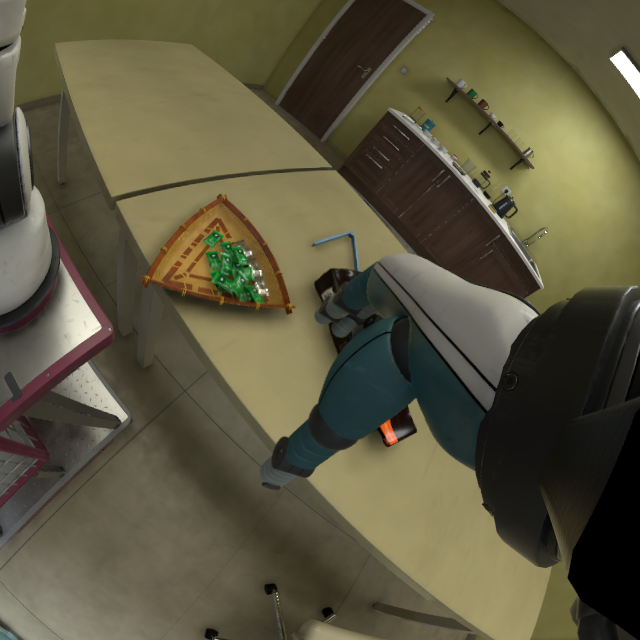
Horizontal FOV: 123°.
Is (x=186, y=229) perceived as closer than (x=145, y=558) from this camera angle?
Yes

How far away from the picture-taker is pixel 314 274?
25.03 inches

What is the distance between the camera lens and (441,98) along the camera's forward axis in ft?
7.607

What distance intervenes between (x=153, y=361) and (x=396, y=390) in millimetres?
1250

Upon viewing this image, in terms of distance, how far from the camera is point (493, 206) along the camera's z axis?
8.059 ft

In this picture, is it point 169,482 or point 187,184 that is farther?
point 169,482

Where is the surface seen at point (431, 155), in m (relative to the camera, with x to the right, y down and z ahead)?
(0.997, -1.470, 2.267)

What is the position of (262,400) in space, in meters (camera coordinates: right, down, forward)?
(-0.087, 0.122, 0.436)

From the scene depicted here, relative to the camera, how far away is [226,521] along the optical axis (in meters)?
0.949

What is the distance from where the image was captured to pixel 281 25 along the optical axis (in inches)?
87.51

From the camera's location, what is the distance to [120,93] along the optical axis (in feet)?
1.855

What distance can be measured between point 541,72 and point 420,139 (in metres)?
1.627

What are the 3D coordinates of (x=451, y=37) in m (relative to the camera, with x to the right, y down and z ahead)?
(1.335, -2.868, 1.848)

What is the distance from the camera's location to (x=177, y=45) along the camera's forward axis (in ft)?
3.057

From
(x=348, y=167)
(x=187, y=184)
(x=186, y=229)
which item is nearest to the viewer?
(x=186, y=229)

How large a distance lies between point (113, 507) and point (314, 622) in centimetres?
77.7

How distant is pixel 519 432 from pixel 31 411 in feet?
1.546

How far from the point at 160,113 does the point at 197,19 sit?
7.945 ft

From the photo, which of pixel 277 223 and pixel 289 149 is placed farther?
pixel 289 149

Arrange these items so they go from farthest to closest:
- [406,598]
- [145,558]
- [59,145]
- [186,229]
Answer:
[406,598] > [59,145] > [145,558] > [186,229]

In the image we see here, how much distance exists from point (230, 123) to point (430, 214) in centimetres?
228.1

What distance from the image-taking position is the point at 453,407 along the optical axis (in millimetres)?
61

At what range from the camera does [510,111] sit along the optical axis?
2031 millimetres
